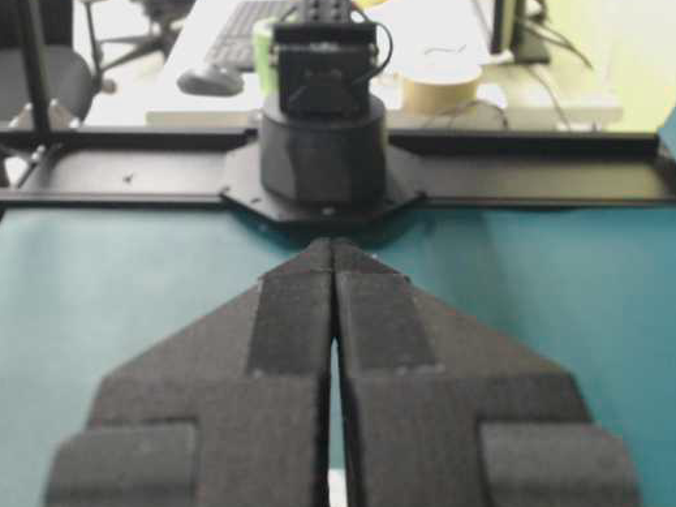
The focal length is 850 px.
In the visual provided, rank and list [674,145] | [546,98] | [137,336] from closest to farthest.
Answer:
[137,336] → [674,145] → [546,98]

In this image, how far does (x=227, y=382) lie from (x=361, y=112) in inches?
23.05

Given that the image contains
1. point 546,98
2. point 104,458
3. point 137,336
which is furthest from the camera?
point 546,98

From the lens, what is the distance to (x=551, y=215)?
72.3 cm

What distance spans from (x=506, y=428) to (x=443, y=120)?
901 mm

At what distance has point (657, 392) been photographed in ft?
1.722

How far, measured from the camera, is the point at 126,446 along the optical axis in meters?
0.080

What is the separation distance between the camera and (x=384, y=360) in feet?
0.323

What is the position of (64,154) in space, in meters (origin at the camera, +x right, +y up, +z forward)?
(-0.270, 0.098, 0.830)

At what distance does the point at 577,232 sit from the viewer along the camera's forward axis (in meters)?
0.698

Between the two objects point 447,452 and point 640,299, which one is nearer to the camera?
point 447,452

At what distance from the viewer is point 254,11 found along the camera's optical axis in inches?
52.19

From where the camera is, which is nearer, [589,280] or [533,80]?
[589,280]

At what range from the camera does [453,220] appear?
71.3cm

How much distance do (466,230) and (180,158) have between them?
11.67 inches

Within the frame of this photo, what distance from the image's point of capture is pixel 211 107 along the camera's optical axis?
0.979 metres

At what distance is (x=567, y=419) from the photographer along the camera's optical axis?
82 mm

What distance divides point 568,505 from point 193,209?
0.672 metres

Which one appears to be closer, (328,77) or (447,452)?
(447,452)

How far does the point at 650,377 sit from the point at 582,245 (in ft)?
0.547

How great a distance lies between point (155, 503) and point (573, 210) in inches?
27.25

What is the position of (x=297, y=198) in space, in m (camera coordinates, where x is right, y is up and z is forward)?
(-0.033, 0.045, 0.695)

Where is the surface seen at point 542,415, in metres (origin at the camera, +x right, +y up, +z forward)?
(0.020, -0.016, 0.083)
